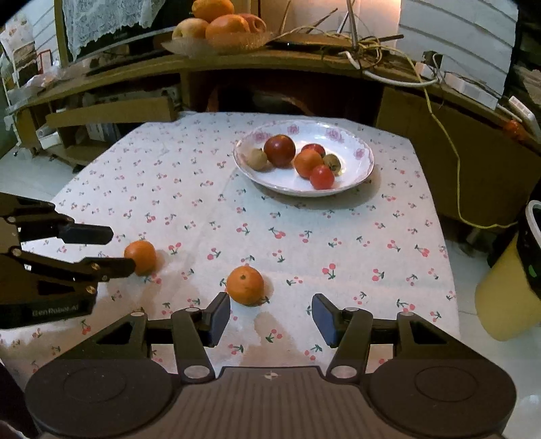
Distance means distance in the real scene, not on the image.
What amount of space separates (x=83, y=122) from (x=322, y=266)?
79.0 centimetres

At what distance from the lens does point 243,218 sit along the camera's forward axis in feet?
0.886

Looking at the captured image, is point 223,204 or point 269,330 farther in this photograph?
point 223,204

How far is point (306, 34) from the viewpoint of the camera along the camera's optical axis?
0.483m

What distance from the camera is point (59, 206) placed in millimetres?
288

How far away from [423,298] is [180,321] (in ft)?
0.676

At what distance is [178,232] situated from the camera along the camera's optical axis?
0.260m

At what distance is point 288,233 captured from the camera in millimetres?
254

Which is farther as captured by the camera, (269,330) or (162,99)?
(162,99)

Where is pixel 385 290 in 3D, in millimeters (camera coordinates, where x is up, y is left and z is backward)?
(-47, -101, -204)

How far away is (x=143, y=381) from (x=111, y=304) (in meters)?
0.198

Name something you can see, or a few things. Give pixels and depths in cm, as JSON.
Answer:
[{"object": "white plate", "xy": [365, 158], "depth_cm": 30.0}]

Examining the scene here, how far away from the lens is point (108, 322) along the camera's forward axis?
7.32 inches

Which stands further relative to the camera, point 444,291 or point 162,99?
point 162,99

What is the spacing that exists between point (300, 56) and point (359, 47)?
0.639 feet

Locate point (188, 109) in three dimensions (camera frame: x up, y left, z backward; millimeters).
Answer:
(286, 188, -484)

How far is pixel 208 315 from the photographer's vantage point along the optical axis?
93 mm

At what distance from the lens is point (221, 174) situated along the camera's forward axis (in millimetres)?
323
